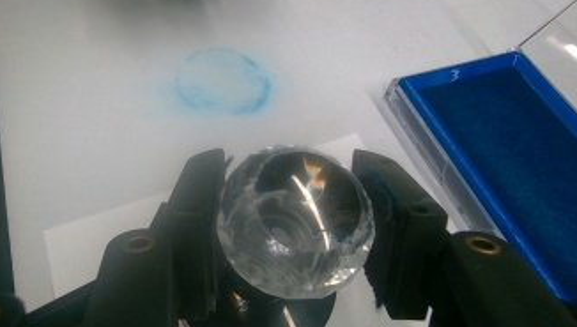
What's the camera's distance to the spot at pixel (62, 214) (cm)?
The depth is 14.8cm.
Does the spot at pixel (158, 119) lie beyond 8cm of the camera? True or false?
True.
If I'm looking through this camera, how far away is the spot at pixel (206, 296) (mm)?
That's 78mm.
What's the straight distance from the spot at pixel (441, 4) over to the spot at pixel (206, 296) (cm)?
That's roughly 26.0cm.
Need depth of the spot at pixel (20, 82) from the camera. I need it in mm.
Close to 175mm.
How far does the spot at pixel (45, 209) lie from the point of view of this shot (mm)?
Its depth is about 148mm.
